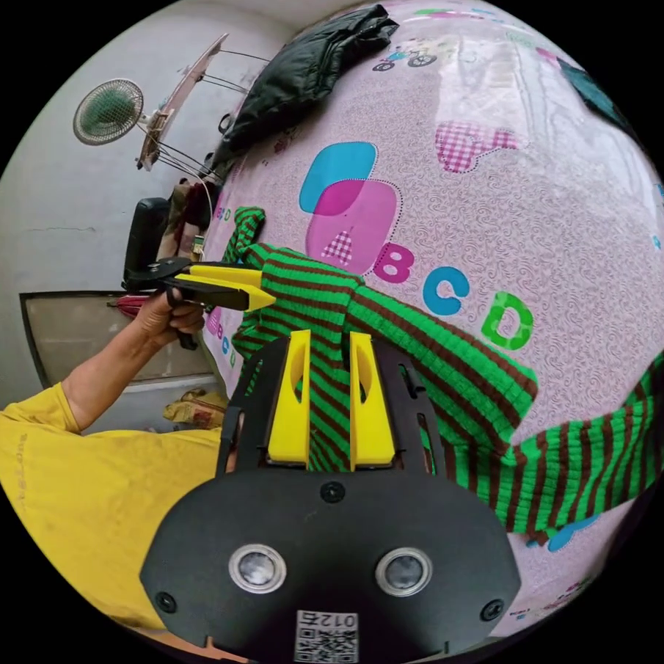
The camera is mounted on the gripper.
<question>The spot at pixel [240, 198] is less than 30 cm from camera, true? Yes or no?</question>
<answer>no</answer>
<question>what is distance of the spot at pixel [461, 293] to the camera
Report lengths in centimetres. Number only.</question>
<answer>15.2</answer>
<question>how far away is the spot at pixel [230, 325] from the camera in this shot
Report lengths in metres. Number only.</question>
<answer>0.451</answer>
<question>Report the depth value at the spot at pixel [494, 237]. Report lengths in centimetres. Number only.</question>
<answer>13.1</answer>
